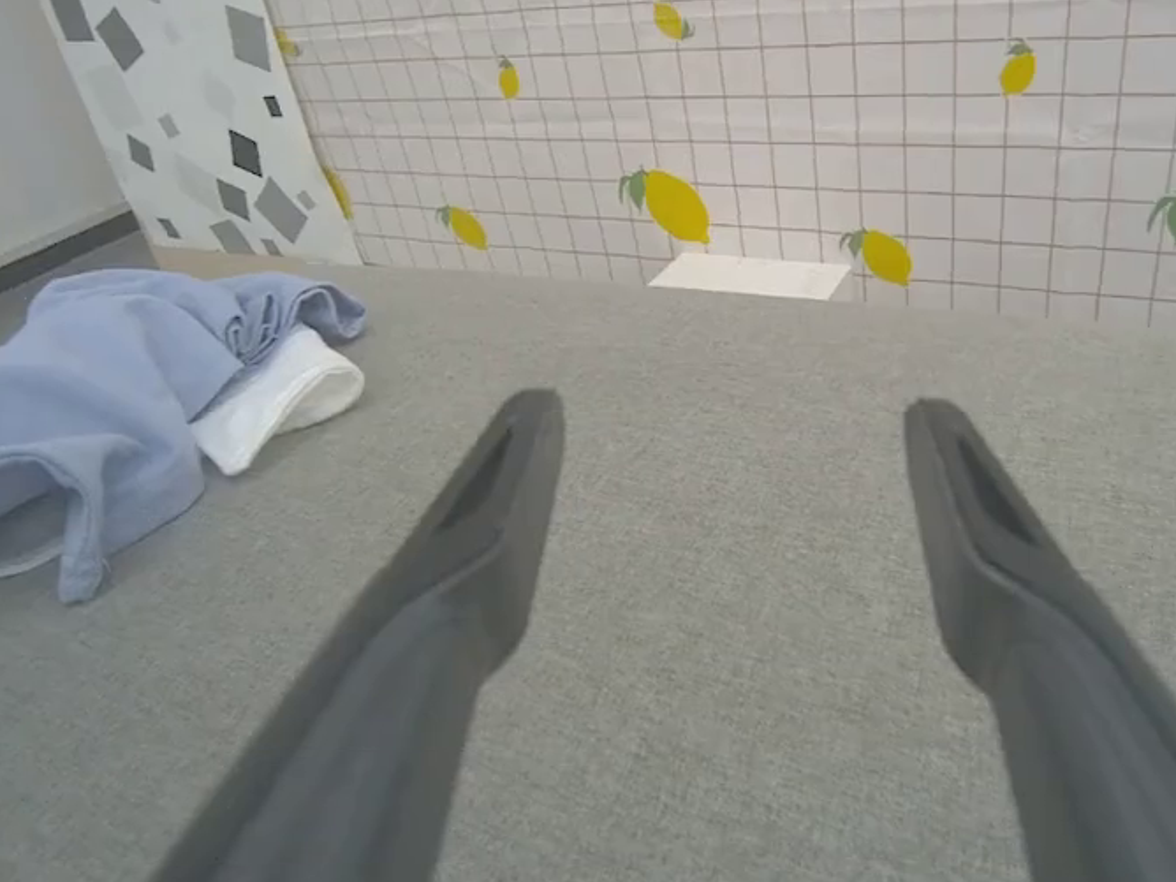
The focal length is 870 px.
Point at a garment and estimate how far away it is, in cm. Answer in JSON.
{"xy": [53, 421], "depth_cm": 30.7}
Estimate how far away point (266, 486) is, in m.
0.330
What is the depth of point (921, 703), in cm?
21.3
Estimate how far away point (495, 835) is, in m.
0.197
